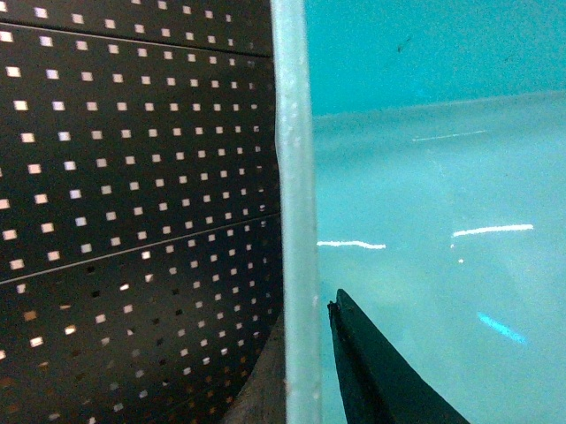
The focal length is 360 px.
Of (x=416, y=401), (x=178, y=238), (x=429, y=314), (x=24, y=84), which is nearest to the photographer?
(x=416, y=401)

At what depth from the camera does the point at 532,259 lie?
0.162 meters

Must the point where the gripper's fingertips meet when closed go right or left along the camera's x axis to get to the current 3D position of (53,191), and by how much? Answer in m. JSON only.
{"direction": "left", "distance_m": 0.283}

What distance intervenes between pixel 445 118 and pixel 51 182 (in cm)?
42.4

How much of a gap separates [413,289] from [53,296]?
0.436m

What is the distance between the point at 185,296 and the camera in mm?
534

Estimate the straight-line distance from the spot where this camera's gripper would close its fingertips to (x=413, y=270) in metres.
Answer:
0.071

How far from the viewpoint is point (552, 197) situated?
0.165 m

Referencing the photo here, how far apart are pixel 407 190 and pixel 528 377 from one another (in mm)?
100

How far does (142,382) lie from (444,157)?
0.554m

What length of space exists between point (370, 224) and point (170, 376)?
530 mm

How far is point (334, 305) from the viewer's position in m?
0.091

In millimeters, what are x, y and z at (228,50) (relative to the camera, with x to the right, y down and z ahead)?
(-93, -254, 528)

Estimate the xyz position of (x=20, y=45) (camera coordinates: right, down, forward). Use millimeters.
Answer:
(-282, -184, 371)

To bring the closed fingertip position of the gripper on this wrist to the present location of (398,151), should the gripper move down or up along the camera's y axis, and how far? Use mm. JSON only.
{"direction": "up", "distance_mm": 53}

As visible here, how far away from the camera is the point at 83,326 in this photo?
1.494 feet

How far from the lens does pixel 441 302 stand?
6.14 inches

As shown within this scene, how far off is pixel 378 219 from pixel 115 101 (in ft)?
1.336

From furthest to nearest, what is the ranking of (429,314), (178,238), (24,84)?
(178,238) > (24,84) > (429,314)

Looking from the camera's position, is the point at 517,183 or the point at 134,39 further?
the point at 134,39

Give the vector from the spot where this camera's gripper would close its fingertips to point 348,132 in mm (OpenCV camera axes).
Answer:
(16, -61, 55)

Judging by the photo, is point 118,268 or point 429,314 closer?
point 429,314

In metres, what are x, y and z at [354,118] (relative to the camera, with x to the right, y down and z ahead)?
(0.027, -0.044, 0.153)

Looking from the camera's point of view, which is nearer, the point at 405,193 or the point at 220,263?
the point at 405,193

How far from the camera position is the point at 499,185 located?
16.4 centimetres

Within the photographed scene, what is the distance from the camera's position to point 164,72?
18.55 inches

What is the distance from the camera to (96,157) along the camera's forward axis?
1.427 feet
